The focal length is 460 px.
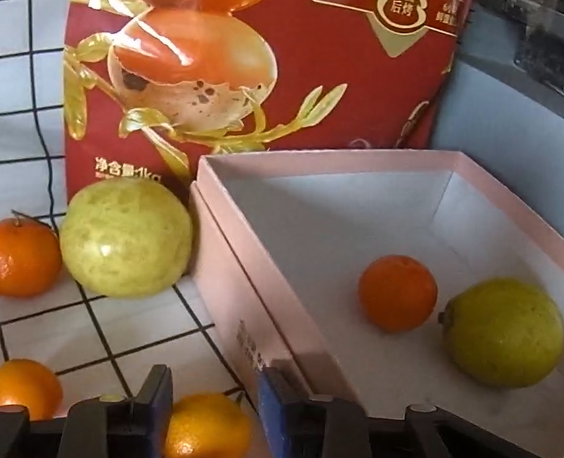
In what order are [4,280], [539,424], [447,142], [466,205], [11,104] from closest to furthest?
[4,280] < [539,424] < [11,104] < [466,205] < [447,142]

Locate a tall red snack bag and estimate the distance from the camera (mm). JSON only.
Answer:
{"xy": [260, 7], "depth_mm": 212}

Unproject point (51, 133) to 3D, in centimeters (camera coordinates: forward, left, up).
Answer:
(27.0, 14.7, 6.4)

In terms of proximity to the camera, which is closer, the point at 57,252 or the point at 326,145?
the point at 57,252

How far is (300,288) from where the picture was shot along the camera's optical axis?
258 millimetres

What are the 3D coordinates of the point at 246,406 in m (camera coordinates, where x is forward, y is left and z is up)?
(0.194, 0.015, -0.078)

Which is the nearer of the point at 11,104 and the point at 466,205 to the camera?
the point at 11,104

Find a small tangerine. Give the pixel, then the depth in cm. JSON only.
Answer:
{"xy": [398, 292], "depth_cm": 23.1}

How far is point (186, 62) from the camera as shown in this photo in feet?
0.72

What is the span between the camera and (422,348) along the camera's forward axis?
24.3 centimetres

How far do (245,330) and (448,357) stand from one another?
0.12 m

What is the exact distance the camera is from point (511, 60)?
363 mm

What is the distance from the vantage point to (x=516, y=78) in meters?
0.34

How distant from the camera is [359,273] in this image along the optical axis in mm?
282

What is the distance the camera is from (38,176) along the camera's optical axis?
0.830 feet

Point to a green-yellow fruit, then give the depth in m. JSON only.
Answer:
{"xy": [503, 332], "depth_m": 0.206}

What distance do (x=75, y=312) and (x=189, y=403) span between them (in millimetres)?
94

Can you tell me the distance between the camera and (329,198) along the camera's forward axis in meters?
0.28

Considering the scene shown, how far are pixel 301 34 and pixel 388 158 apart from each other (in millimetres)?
97

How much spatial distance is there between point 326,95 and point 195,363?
158 millimetres

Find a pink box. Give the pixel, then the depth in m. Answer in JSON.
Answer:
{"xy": [247, 292], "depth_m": 0.188}
